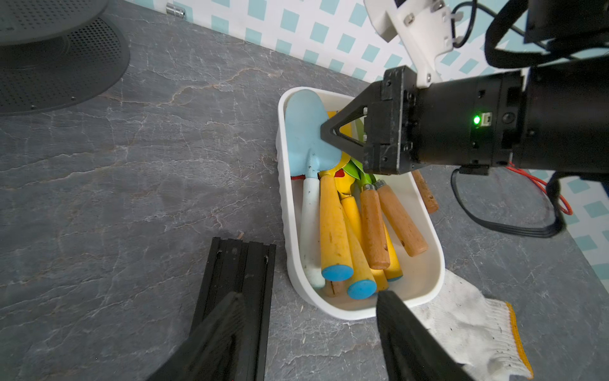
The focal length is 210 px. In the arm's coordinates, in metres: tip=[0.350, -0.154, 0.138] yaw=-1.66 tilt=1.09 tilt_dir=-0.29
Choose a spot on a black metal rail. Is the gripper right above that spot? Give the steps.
Black metal rail: at (237, 264)
Going straight down, the gripper lands at: (264, 318)
Offset right in the image ~ -0.029 m
Offset up in the image ~ 0.039 m
Image right, in the arm's axes = (cos(yaw), sin(yaw)) = (cos(-1.66), sin(-1.66)) = (-0.089, -0.996)
Image up, in the arm's axes = (-sin(yaw), cos(yaw)) = (0.996, -0.089)
Move = offset right * image right + offset up * image up = -0.029 * (-0.089, -0.996) + 0.039 * (0.996, -0.089) = (0.041, 0.025) m
Goal = tip + move = (0.350, -0.154) + (0.041, 0.025) = (0.391, -0.129) m
Distance to move = sqrt(0.041**2 + 0.025**2) = 0.048 m
Lined up (within 0.02 m)? 0.048 >= 0.02, so no
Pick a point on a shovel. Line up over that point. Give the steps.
Shovel: at (303, 131)
Going straight down, the gripper lands at: (264, 318)
Offset right in the image ~ 0.017 m
Offset up in the image ~ 0.166 m
Image right, in the arm's axes = (cos(yaw), sin(yaw)) = (cos(-1.66), sin(-1.66)) = (-0.089, -0.996)
Image up, in the arm's axes = (-sin(yaw), cos(yaw)) = (0.996, -0.089)
Move = offset right * image right + offset up * image up = 0.017 * (-0.089, -0.996) + 0.166 * (0.996, -0.089) = (0.164, -0.032) m
Goal = tip + move = (0.350, -0.154) + (0.164, -0.032) = (0.514, -0.186) m
Distance to move = sqrt(0.164**2 + (-0.032)**2) = 0.167 m
Lined up before moving (within 0.02 m)? 0.167 >= 0.02, so no
